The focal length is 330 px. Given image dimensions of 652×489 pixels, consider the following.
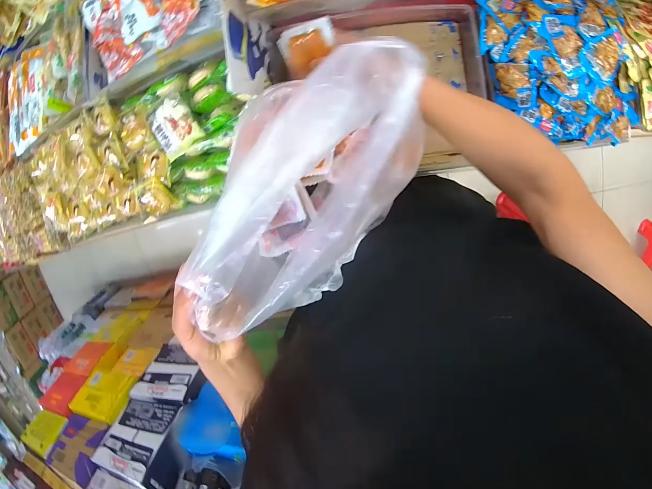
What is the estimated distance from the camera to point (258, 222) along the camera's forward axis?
0.722 feet

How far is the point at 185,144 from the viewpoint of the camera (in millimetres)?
474

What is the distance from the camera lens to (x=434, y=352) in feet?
6.438

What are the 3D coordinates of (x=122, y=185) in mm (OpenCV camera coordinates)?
(-382, -102, 509)

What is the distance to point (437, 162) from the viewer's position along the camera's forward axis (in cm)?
45.7

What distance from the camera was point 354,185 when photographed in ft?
0.826

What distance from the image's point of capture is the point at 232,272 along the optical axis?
212 mm

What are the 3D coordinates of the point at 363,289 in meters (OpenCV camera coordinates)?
(0.226, 0.278, 1.960)

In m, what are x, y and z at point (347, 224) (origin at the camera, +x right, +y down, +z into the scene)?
(0.017, -0.016, 0.252)

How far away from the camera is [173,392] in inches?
29.92

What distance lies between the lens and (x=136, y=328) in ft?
4.042

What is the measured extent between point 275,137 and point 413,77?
0.397 ft

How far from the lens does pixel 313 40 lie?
36.6 cm
